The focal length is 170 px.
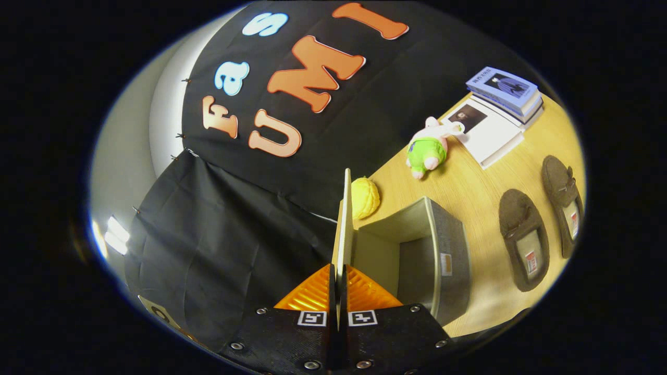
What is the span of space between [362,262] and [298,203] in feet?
3.179

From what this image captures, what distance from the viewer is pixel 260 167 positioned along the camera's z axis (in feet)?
3.298

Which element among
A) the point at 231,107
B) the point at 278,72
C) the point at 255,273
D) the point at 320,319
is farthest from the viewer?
the point at 255,273

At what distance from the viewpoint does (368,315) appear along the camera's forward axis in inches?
2.53

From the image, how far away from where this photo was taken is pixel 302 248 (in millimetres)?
1047

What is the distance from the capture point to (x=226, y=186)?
101.6cm

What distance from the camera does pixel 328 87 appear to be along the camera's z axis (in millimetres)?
560

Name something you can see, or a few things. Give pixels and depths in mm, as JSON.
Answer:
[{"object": "grey fabric storage box", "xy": [443, 245], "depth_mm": 195}, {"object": "light wooden desk", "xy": [469, 187], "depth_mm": 326}, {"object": "yellow ribbed plush toy", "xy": [365, 197], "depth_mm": 605}]

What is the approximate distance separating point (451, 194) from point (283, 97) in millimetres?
767

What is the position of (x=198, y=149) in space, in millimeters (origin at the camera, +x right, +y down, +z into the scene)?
(-1083, -401, 943)

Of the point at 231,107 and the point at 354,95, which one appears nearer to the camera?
the point at 354,95

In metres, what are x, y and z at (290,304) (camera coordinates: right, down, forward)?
(-0.030, 0.078, 0.082)

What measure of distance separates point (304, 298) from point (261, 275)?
96.3 cm

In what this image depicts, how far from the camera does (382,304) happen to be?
0.266 ft

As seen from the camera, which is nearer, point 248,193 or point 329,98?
point 329,98

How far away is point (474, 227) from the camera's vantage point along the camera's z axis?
0.268m

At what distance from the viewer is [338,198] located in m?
1.110

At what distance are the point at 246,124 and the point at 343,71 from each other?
0.588 metres
